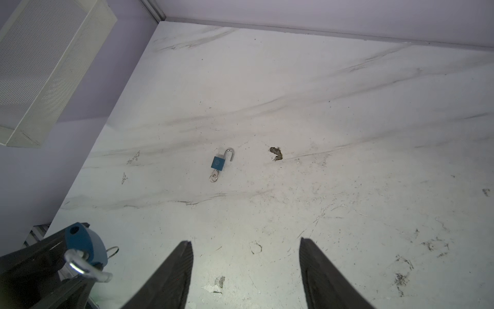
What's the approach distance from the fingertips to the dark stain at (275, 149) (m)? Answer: 0.252 meters
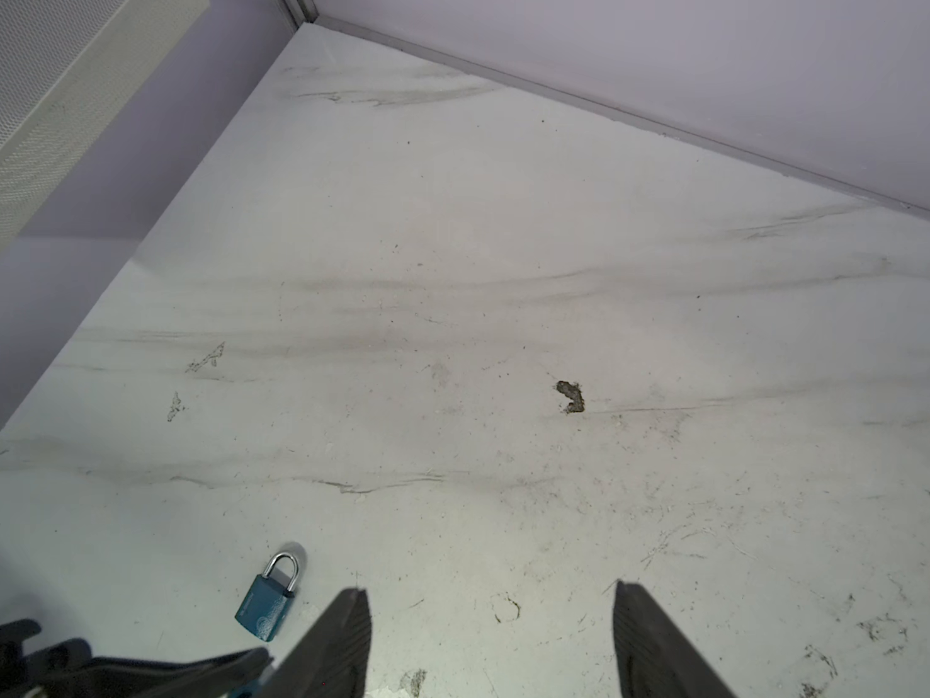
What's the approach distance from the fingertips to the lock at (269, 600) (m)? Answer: 0.172 meters
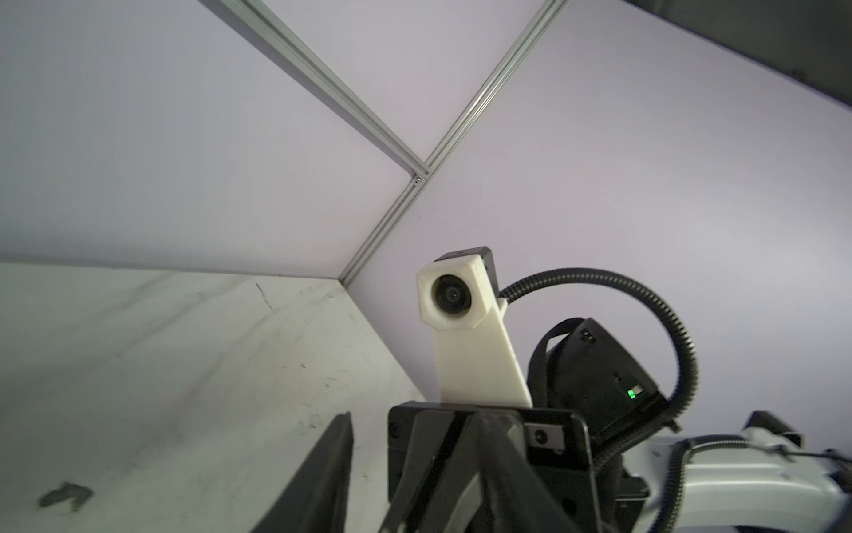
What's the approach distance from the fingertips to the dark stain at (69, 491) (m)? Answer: 0.089 meters
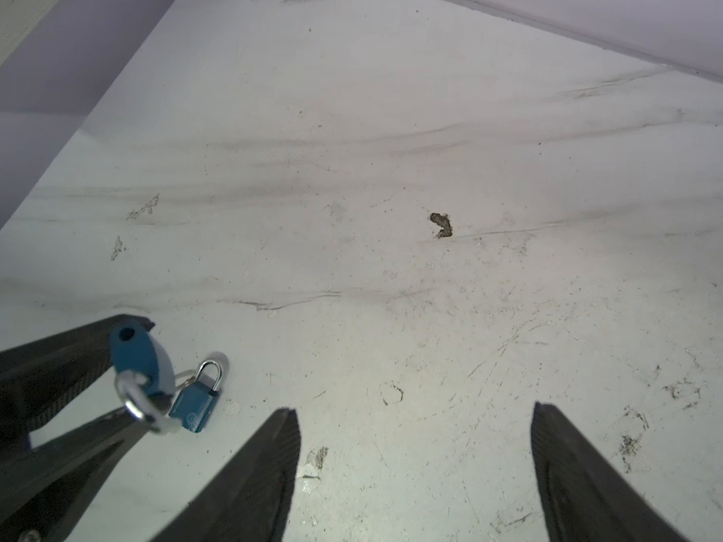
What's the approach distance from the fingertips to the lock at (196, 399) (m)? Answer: 0.172 meters
